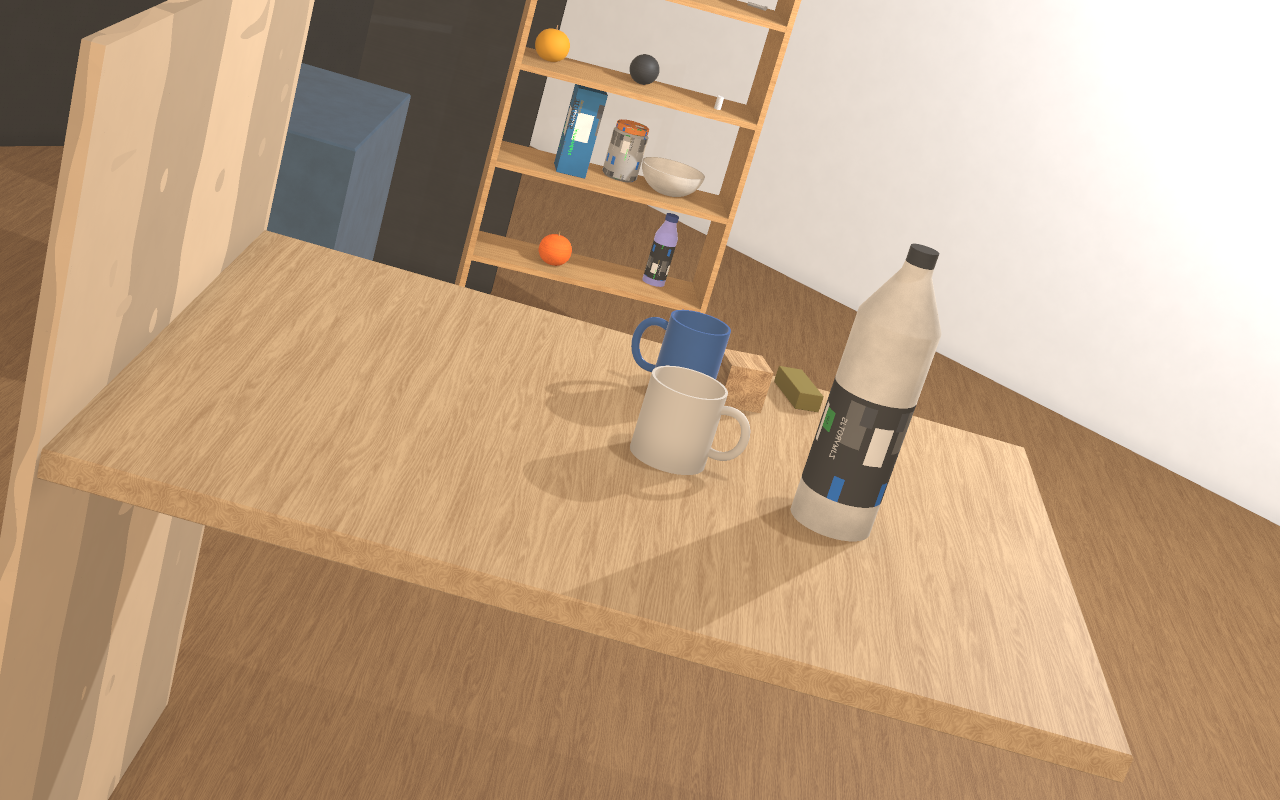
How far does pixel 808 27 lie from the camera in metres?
5.247

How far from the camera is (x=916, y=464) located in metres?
2.133

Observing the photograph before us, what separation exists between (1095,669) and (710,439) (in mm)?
460

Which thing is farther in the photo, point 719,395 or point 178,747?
point 178,747

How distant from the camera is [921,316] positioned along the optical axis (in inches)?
70.45

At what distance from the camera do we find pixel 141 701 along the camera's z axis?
233.8 centimetres

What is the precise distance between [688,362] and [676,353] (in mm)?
17

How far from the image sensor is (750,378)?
2125 millimetres

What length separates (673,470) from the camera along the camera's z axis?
1906mm

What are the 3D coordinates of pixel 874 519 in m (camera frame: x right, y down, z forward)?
(0.246, 0.126, 1.887)

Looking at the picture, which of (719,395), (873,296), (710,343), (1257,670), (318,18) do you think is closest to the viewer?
(873,296)

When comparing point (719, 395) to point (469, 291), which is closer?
point (719, 395)

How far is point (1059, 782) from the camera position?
3.020 metres

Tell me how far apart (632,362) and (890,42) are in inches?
123.34

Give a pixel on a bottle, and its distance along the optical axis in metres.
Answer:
(871, 403), 1.812 metres

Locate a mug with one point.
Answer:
(683,421)

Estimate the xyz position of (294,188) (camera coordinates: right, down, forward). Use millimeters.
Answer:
(-622, -381, 3232)

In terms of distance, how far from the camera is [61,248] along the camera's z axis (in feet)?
4.909

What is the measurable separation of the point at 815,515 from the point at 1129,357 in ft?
10.123
